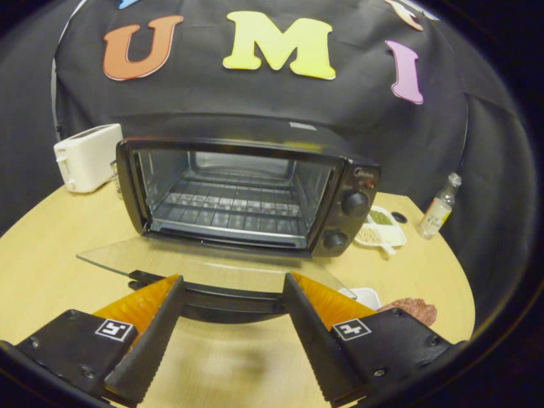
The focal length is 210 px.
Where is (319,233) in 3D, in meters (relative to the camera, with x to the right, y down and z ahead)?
(0.070, 0.047, 0.287)

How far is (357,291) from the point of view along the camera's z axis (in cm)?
23.5

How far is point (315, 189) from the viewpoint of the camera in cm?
30.2

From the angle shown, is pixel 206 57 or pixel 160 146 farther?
pixel 206 57

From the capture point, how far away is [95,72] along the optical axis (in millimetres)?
356

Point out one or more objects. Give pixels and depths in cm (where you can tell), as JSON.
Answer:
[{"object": "small white dish", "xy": [363, 296], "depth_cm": 23.3}, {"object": "pale label", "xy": [440, 207]}]

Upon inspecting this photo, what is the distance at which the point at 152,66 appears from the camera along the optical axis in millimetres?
417

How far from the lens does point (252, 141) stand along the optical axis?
8.72 inches

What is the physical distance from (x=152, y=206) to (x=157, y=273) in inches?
4.71

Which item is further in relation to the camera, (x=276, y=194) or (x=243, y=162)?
(x=243, y=162)

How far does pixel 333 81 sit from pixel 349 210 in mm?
528

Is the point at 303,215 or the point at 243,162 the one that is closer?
the point at 303,215

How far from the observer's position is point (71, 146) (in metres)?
0.284

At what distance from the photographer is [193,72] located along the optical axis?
1.515ft

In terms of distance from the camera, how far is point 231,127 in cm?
28.6

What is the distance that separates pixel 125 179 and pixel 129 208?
56mm

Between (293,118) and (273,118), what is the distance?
63 millimetres

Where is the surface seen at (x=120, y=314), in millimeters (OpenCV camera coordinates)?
(-74, 68, 68)
